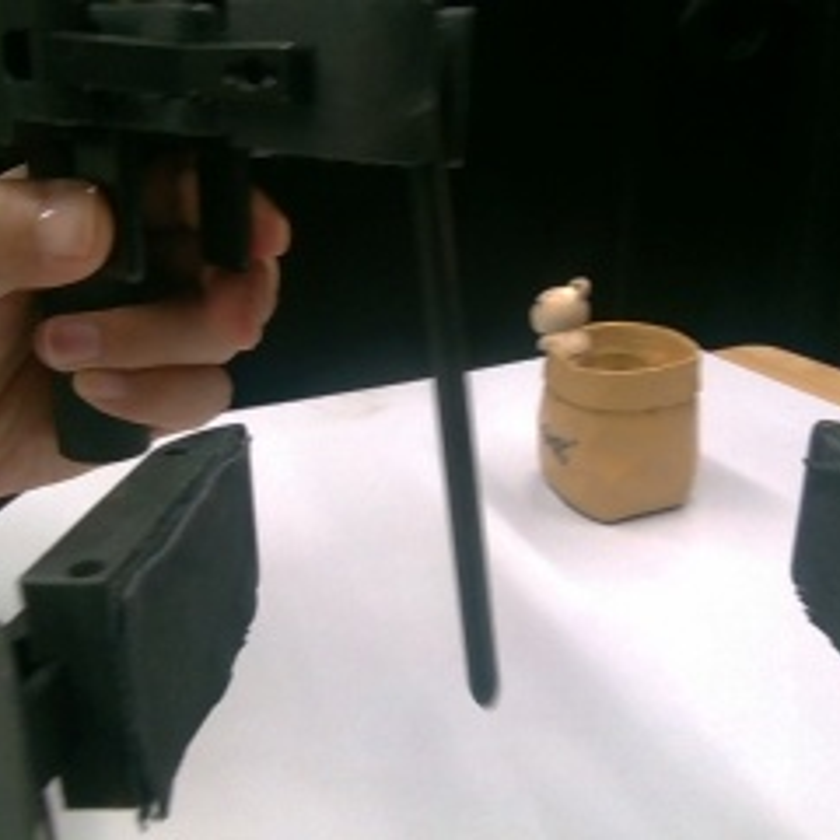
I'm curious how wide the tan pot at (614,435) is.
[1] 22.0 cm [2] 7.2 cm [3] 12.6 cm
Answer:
2
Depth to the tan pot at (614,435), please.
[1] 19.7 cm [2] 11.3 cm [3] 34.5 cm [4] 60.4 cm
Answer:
3
